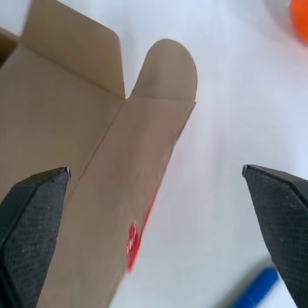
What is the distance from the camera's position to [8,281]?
0.057 m

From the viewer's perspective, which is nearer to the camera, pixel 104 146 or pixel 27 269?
pixel 27 269

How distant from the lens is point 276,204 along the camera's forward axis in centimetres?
7.9

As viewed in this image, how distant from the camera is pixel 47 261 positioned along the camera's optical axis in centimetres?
7.8

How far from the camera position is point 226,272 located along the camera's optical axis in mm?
214

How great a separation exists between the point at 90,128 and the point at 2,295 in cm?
17.3

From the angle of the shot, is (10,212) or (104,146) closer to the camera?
(10,212)

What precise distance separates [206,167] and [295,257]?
167 mm

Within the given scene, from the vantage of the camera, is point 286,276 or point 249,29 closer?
point 286,276

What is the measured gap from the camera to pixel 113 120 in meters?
0.223

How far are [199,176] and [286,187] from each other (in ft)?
0.518

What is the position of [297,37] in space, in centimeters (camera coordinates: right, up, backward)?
(16.5, 13.4, -29.3)

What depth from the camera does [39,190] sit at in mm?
72

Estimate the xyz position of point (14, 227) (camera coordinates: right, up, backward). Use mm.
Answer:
(-33, -17, -59)

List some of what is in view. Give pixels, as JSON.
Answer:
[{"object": "red tape", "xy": [133, 244]}]

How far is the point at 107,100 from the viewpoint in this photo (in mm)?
227

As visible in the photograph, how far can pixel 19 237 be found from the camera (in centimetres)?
6.1
